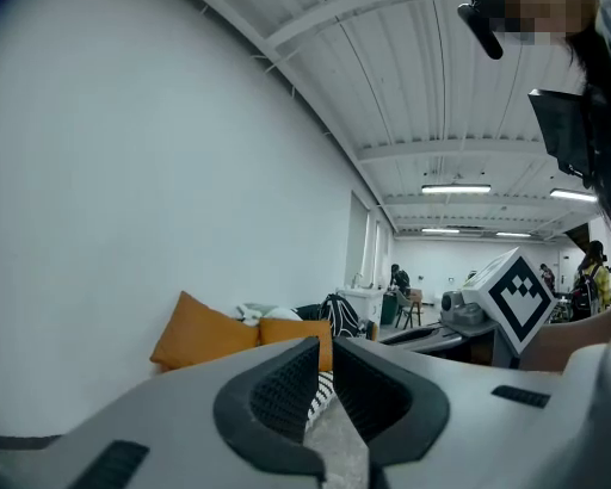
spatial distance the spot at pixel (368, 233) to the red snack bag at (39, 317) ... Red snack bag not found.
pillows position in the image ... (203, 336)
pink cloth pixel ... Not in frame.
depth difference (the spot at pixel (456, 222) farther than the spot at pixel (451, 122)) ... 2.48 m.
